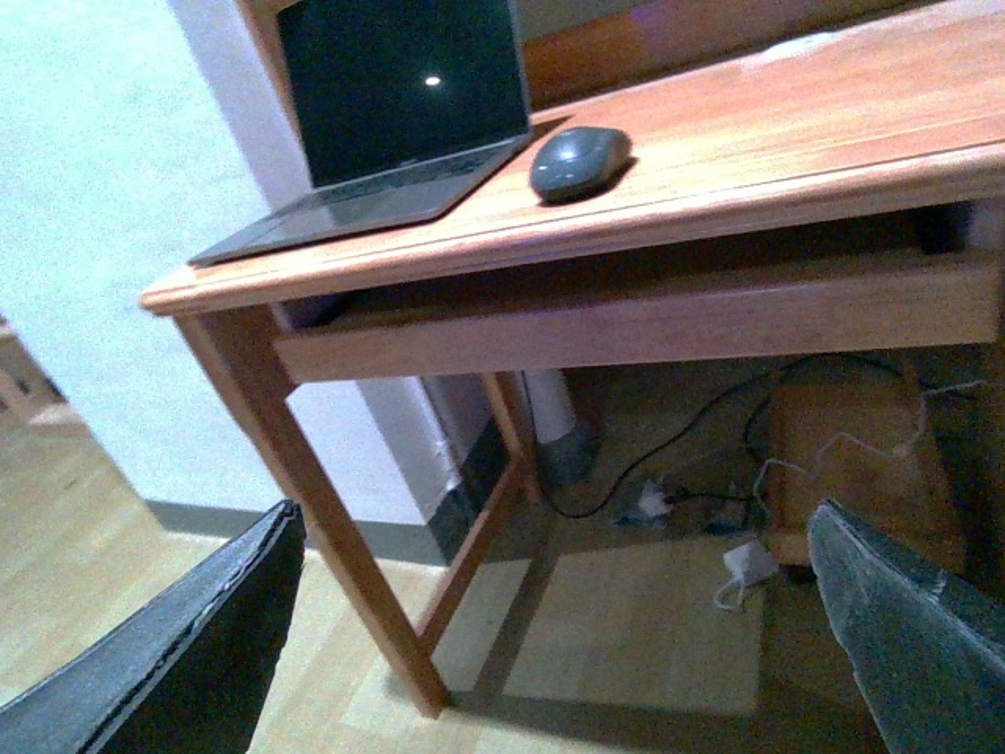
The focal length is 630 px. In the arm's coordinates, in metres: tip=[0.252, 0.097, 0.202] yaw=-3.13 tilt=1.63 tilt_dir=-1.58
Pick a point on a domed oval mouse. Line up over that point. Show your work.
Domed oval mouse: pixel (580, 162)
Going straight down, the gripper lands at: (615, 698)
Gap right in the image ≈ 0.041 m, after correcting for the viewing angle (in raw pixels, the point is left of the landing spot)
Gap up in the image ≈ 0.329 m
Image right, in the arm's axes = (cos(yaw), sin(yaw)) = (cos(-3.13), sin(-3.13)) = (-1.000, -0.012)
Image up, in the arm's axes = (-sin(yaw), cos(yaw)) = (0.012, -1.000)
Move = gap right × image right + gap up × image up = 0.041 × (-1.000, -0.012) + 0.329 × (0.012, -1.000) = (-0.037, -0.329) m
Target = tip + move = (0.252, 0.097) + (-0.037, -0.329) = (0.215, -0.232) m
Length of the move = √((-0.037)² + (-0.329)²) = 0.331 m
Already lined up (within 0.02 m)? 0.331 ≥ 0.02, so no
